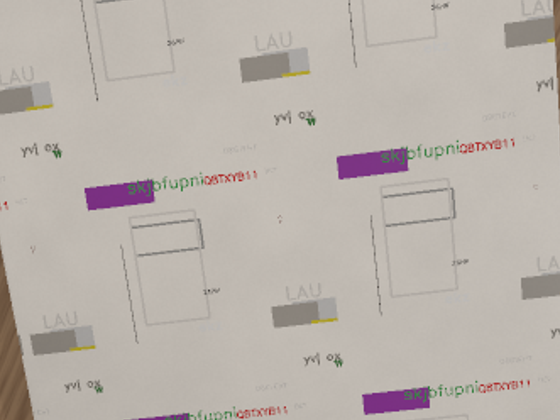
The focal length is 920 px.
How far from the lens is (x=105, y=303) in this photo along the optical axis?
0.280m

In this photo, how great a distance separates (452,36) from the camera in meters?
0.265

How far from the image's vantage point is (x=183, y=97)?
267 millimetres

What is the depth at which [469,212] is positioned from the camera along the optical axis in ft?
0.906

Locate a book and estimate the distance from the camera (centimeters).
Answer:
(266, 148), 27.1 centimeters

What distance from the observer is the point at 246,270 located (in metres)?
0.279

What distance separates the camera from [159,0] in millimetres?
260

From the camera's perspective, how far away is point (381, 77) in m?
0.267
